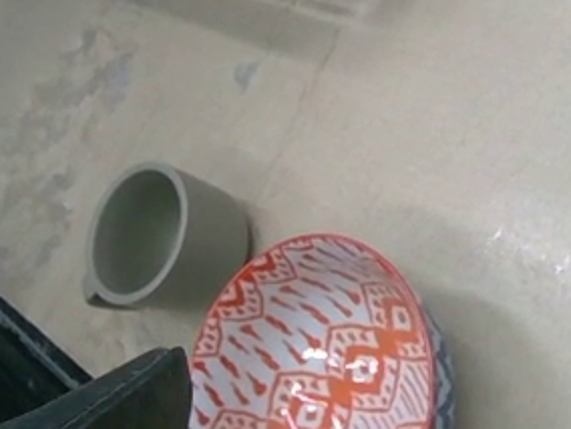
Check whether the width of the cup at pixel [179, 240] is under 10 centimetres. yes
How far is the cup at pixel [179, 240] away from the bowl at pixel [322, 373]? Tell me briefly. Going straight from the cup at pixel [179, 240] to the bowl at pixel [322, 373] covers 8.4 centimetres.
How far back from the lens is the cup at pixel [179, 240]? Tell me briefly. The cup at pixel [179, 240] is at a depth of 38.0 centimetres.
